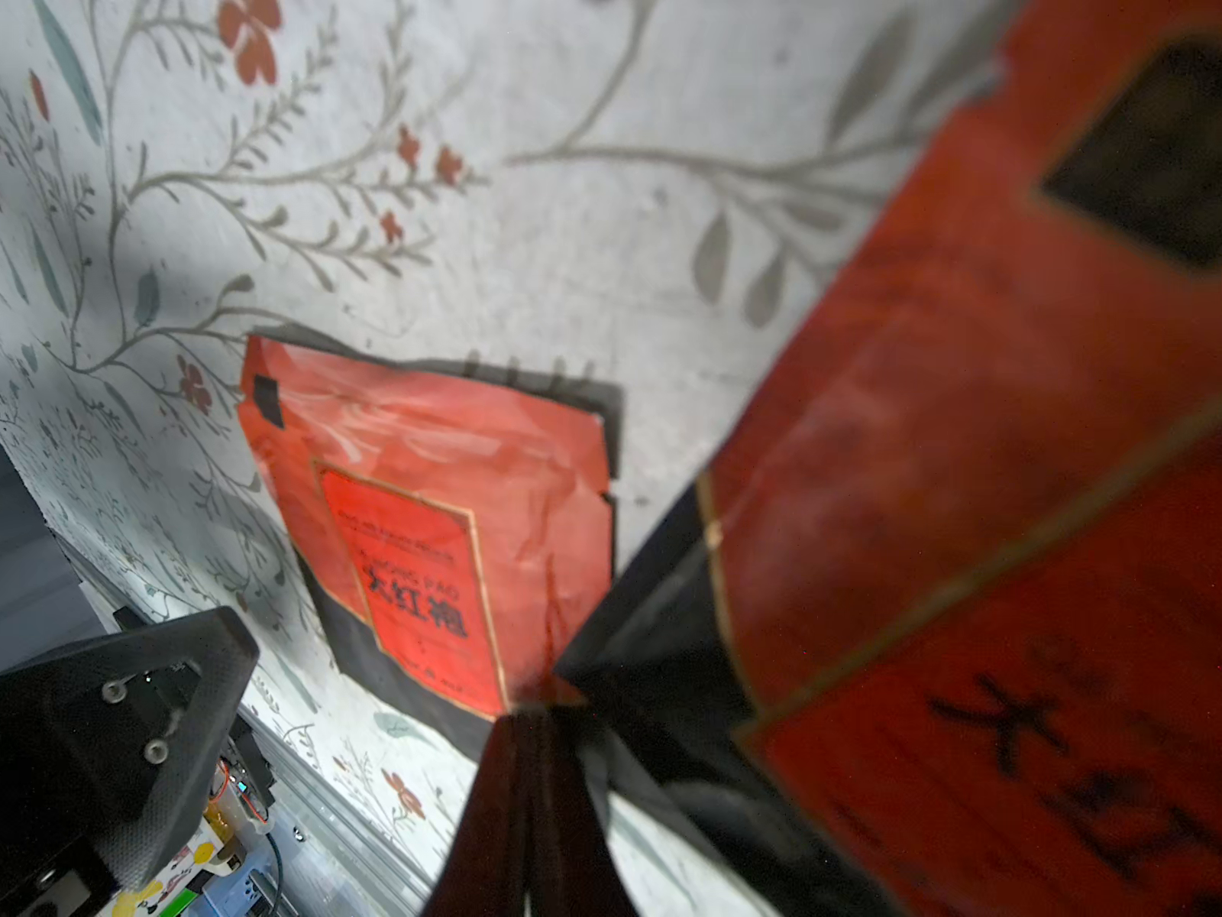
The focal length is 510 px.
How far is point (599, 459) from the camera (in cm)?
6.2
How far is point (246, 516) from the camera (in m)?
0.147
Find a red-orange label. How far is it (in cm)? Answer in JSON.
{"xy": [412, 539], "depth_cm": 9.2}
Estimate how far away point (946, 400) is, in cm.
3.7
